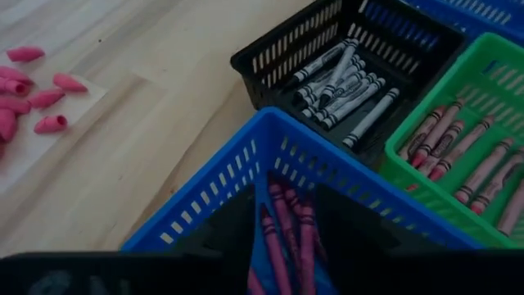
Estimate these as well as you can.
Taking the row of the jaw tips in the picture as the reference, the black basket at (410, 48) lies above it.
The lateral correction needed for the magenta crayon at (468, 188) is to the right.
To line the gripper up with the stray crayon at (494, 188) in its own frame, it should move 159mm right and 37mm down.
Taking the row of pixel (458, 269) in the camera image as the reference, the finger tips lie above it.
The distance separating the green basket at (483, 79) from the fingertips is 215mm.
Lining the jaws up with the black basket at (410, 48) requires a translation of 119mm right and 60mm up.
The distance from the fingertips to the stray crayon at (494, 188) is 179mm.
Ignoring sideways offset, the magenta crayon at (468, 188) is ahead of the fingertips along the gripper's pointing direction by 74mm.
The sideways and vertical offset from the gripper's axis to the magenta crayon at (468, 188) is 139mm right and 37mm down.
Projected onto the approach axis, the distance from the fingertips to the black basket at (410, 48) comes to 153mm.
